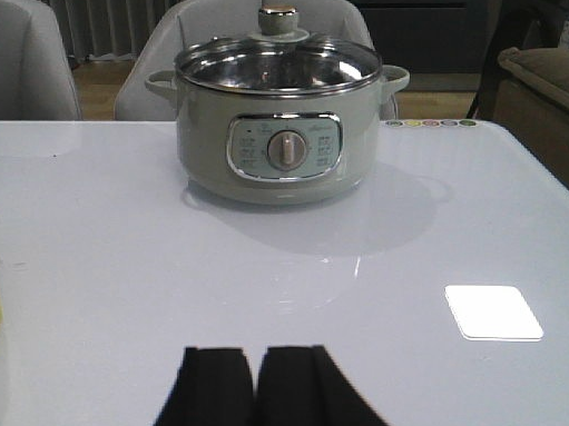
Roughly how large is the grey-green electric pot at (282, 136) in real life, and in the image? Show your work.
Physical size ≈ 25.8 cm
Edge pixels: (175, 59), (372, 163)
Size in pixels = √((372 − 175)² + (163 − 59)²) = 223 px
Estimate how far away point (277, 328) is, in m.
0.456
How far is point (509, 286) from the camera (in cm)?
51.1
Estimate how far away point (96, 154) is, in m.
0.768
